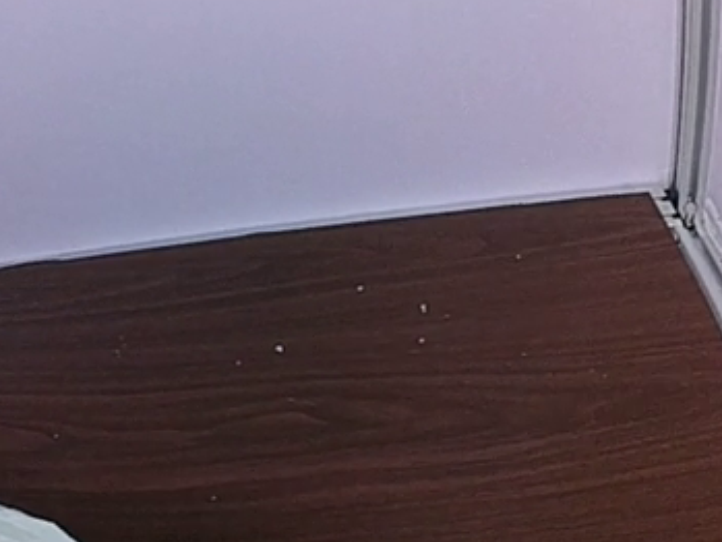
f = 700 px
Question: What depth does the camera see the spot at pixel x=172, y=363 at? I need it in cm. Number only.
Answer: 52.5

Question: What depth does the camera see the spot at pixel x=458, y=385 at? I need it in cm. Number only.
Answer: 46.3

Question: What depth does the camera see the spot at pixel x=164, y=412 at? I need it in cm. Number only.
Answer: 48.4

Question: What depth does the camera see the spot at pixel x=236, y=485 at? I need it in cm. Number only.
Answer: 42.4

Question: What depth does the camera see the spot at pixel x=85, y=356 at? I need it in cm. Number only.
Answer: 54.5

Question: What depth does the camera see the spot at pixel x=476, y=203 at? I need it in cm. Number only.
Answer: 64.0

